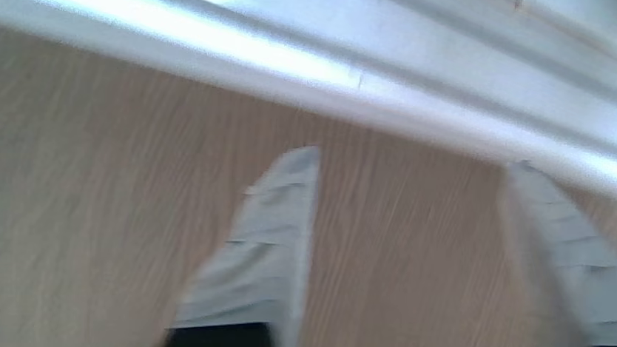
- In this picture, how far from the camera is the spot at (371,81)? (Unit: cm)
- About 29.2 cm
- Of the spot at (358,237) and the spot at (5,268), which has the smaller depth?
- The spot at (5,268)
- For this image, determine the depth of the spot at (244,21). (Unit: cm)
- About 25.6 cm
- Range to the spot at (302,114)? (Unit: cm)
- About 34.8 cm
- Find the depth of the spot at (58,260). (Unit: cm)
- About 31.0 cm
- how far away is the spot at (183,171) from the camera in this shot
(Unit: cm)
- About 32.7 cm
